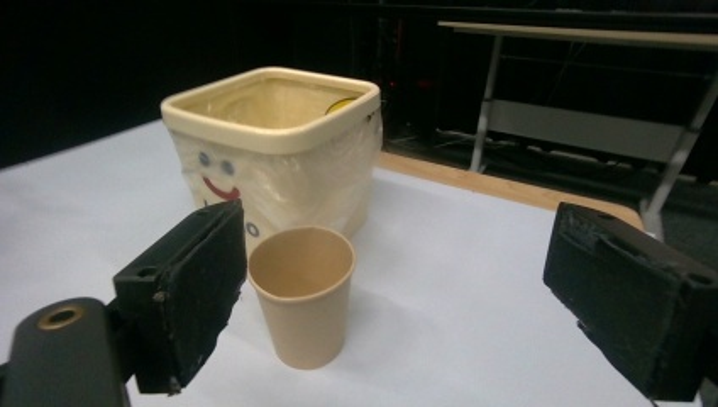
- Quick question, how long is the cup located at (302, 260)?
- Approximately 10.1 cm.
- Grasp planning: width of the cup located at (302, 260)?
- Approximately 5.6 cm.
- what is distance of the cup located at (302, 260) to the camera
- Approximately 28.7 cm.
